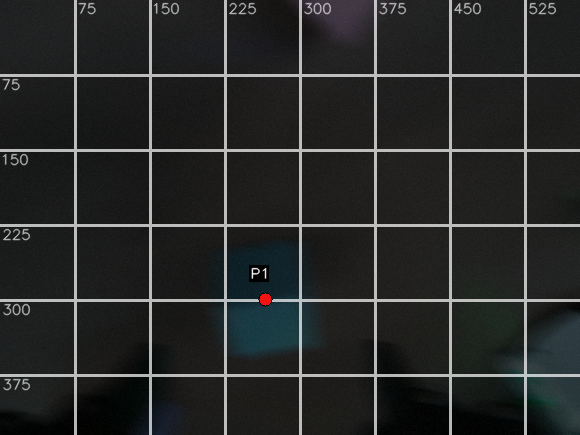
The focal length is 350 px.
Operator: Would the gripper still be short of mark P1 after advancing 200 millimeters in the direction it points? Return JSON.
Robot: {"result": false}
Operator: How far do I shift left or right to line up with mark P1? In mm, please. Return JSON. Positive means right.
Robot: {"right_mm": -6}
